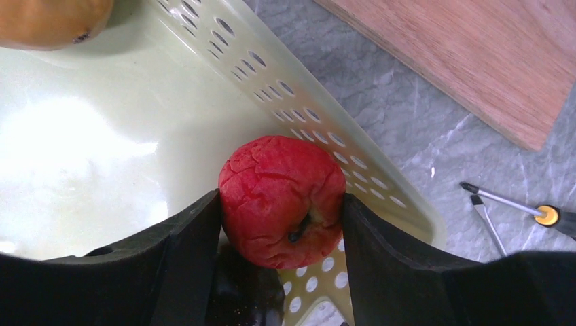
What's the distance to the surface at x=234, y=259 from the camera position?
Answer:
0.137 m.
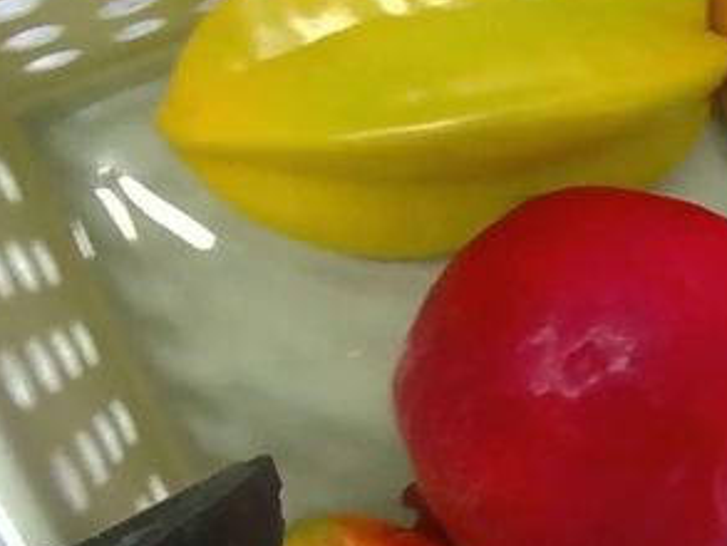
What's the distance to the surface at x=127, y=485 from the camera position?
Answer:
0.173 m.
